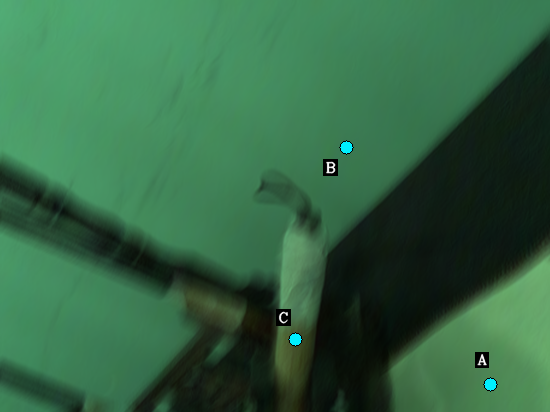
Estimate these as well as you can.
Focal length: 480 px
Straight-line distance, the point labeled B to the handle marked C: 24.3 centimeters.
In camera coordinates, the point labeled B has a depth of 36.6 centimeters.
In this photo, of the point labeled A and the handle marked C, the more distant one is the point labeled A.
